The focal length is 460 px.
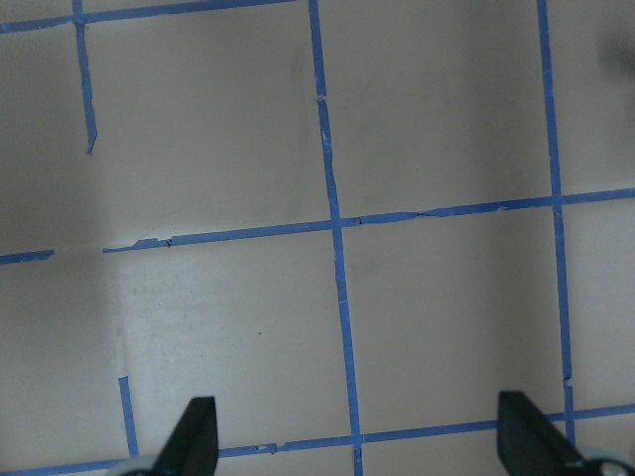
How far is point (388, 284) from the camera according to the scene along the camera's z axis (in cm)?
49.9

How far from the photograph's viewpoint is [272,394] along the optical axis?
505mm

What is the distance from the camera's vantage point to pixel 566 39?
48.4 centimetres

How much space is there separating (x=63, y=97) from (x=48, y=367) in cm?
29.0

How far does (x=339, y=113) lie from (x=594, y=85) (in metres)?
0.272

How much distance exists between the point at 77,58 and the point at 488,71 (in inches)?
16.92

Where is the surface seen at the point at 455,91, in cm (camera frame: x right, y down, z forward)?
(14.4, -15.4, 48.6)

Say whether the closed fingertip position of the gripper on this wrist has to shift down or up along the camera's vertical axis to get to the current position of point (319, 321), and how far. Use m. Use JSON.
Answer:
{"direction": "down", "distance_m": 0.033}

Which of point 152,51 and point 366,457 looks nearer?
point 152,51

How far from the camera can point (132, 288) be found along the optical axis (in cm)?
49.6

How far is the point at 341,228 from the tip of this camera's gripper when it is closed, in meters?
0.341

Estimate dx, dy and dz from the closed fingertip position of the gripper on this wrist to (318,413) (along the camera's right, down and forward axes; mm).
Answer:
(-12, 135, 347)

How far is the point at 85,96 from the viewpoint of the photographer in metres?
0.482

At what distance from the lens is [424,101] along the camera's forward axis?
0.486 meters

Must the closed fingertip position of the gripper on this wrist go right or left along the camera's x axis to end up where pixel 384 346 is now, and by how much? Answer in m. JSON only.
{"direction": "right", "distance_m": 0.059}

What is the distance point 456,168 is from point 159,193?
31.7 cm

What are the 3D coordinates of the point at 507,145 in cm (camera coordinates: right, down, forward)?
(20.0, -9.9, 49.0)

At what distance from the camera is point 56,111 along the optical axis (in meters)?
0.483

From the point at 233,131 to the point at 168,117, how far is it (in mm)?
70

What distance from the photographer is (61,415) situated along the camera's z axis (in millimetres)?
504

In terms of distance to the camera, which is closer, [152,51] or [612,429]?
[152,51]

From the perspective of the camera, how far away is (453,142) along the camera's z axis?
1.606 ft

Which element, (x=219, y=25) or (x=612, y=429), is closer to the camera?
(x=219, y=25)

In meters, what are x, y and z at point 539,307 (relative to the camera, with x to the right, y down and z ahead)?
(0.239, 0.076, 0.503)

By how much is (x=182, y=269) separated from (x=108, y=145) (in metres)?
0.151
